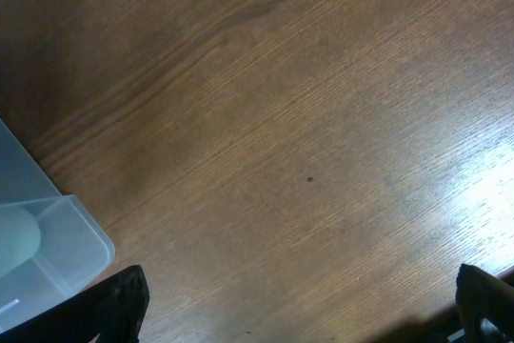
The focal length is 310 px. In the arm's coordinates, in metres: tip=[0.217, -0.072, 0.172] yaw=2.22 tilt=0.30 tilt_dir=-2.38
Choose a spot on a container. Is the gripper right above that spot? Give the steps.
Container: pixel (53, 247)
Where the gripper would land: (303, 183)
Offset right in the picture: about -0.241 m
Offset up in the picture: about -0.064 m
Picture right, in the arm's axes = (cos(yaw), sin(yaw)) = (cos(2.22), sin(2.22)) = (-0.605, 0.797)
Picture up, in the arm's axes = (-sin(yaw), cos(yaw)) = (-0.797, -0.605)
Move = offset right * picture right + offset up * picture up = -0.241 * (-0.605, 0.797) + (-0.064) * (-0.797, -0.605) = (0.197, -0.153) m
Target = tip + move = (0.217, -0.072) + (0.197, -0.153) = (0.414, -0.225) m
Length of the move = sqrt(0.197^2 + (-0.153)^2) = 0.249 m
Lined up (within 0.02 m)? 0.249 >= 0.02, so no
